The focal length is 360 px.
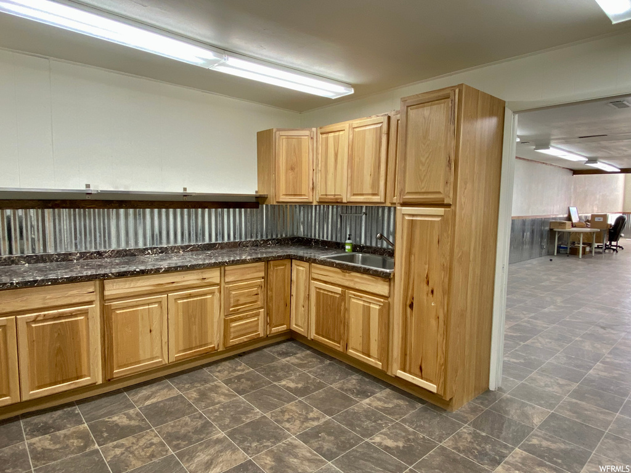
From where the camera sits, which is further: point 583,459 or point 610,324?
point 610,324

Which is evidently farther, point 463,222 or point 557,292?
point 557,292

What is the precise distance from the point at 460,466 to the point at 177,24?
10.3 ft

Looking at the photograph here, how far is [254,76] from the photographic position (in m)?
2.98

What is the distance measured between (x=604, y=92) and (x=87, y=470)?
376cm

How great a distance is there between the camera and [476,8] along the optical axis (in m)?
2.02

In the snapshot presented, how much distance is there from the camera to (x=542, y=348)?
147 inches

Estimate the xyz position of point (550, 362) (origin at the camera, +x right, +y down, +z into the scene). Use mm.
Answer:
(2221, 1191, 3422)

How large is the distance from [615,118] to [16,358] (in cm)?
647

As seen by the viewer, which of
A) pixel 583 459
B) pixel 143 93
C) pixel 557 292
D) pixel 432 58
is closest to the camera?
pixel 583 459

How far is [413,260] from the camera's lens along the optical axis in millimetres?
2660

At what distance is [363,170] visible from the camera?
328 centimetres

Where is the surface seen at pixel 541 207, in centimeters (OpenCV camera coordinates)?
(593, -75, 951)

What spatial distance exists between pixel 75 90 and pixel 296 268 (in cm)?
247

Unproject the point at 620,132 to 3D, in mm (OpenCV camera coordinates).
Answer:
(4533, -1544, 5387)

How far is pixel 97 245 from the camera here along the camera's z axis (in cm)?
313

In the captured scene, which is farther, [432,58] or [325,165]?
[325,165]

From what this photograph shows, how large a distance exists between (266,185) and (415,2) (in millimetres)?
2484

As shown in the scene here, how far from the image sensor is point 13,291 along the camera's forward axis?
232 centimetres

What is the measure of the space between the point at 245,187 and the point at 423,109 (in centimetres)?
227

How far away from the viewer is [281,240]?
446 cm

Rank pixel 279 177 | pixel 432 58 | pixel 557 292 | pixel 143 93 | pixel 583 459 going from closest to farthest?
pixel 583 459 → pixel 432 58 → pixel 143 93 → pixel 279 177 → pixel 557 292

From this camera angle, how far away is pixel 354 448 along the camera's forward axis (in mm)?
2184
